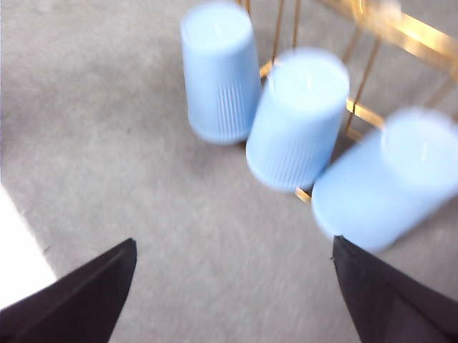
> Q: in the tool frame, how should the end effector translate to align with the cups at pixel (301, 118)?
1.8 inches right and 1.0 inches up
> Distance of the cupholder at pixel (414, 32) from the gripper fingertips?
7.1 inches
> How far to go forward till I'm level with the cups at pixel (301, 118)?
4.5 inches
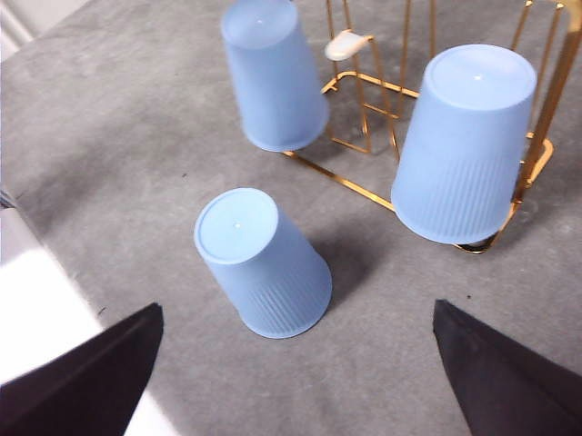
> Distance of the cup from the gripper fingertips?
4.9 inches
